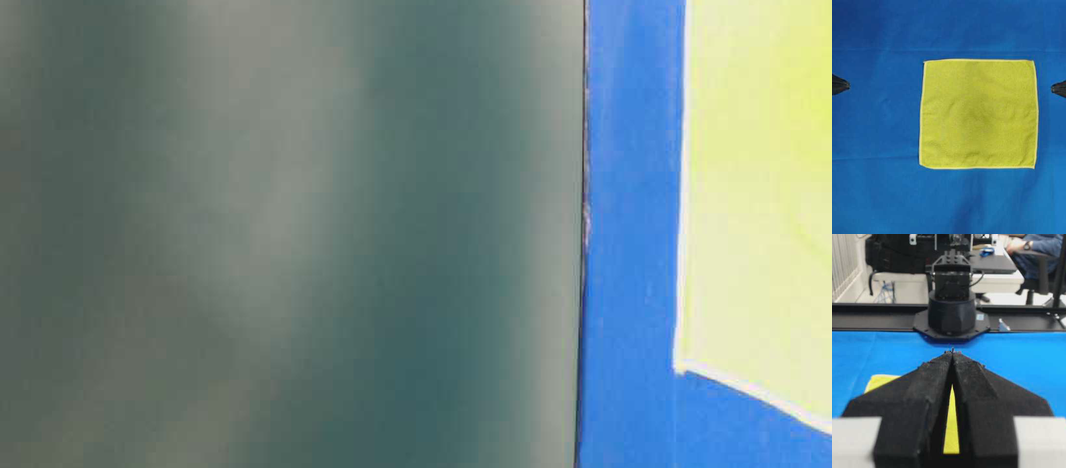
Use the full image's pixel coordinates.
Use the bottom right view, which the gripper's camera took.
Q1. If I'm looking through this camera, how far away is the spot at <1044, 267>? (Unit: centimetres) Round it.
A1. Around 194 centimetres.

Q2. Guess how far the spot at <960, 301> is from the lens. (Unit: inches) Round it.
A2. Around 30 inches.

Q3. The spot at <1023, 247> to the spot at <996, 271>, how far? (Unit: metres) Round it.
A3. Around 0.85 metres.

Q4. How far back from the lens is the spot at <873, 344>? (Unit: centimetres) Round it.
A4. Around 78 centimetres.

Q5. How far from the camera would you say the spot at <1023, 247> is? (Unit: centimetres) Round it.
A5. Around 206 centimetres.

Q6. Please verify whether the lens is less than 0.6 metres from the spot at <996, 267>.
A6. No.

